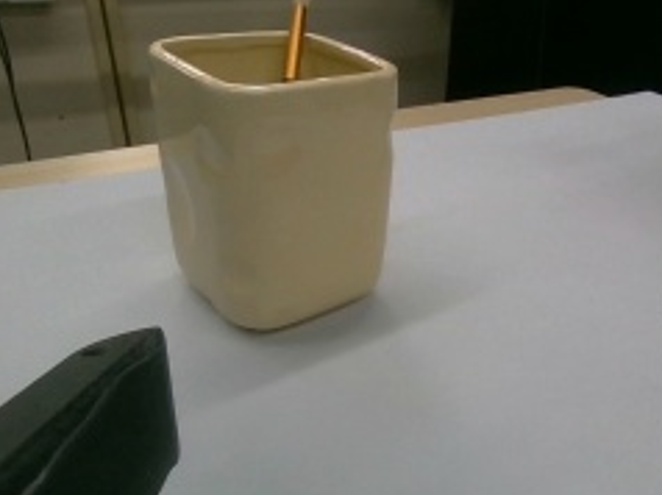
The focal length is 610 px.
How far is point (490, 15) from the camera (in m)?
1.385
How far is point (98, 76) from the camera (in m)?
1.321
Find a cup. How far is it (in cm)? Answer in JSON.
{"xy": [276, 148], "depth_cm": 22.0}
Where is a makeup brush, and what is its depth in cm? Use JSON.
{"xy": [304, 4], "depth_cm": 27.8}
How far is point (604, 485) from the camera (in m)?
0.220
